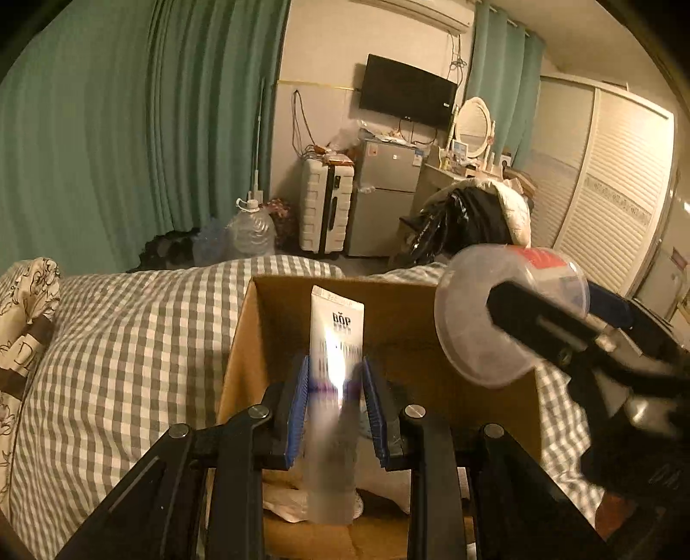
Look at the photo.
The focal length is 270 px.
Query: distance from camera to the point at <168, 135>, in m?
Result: 1.33 m
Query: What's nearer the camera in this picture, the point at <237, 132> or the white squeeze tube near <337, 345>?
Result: the white squeeze tube near <337, 345>
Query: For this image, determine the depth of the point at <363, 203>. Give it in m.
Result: 1.59 m
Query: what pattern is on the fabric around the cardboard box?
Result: it has a grey and white checked pattern.
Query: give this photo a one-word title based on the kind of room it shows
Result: bedroom
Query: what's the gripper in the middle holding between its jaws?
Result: it's holding a white squeeze tube upright.
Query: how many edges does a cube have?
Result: a cube has 12 edges.
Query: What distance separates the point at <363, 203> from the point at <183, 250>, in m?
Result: 1.23 m
